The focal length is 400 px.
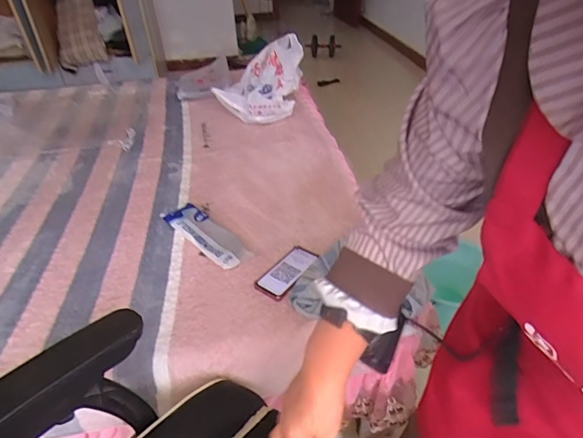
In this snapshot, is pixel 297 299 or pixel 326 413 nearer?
pixel 326 413

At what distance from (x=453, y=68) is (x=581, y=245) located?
0.12m

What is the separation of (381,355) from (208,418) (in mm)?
386

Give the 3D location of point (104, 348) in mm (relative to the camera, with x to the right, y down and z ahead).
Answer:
(-253, 175, 544)

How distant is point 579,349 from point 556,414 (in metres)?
0.32

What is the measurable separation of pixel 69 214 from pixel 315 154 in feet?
2.77

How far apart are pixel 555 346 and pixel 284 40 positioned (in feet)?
5.99

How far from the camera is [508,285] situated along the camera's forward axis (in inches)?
10.63

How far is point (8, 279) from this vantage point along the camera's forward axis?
1.01 m

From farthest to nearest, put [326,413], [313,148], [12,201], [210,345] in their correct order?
[313,148]
[12,201]
[210,345]
[326,413]

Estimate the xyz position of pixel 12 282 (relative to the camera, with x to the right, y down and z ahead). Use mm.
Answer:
(-692, 158, 1000)

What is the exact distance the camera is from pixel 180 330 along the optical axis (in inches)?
33.32

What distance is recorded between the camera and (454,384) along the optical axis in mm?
587

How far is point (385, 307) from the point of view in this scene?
0.41m

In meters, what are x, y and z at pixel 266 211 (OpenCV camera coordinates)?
(-0.073, -0.022, 1.186)

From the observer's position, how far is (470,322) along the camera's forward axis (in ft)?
1.91

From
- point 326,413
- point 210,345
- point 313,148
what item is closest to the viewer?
point 326,413

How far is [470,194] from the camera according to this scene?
34.4cm

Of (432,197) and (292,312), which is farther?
(292,312)

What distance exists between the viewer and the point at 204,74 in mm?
2224

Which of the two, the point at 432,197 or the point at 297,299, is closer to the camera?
the point at 432,197

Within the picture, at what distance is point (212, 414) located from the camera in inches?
27.29

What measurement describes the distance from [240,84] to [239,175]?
0.76 m
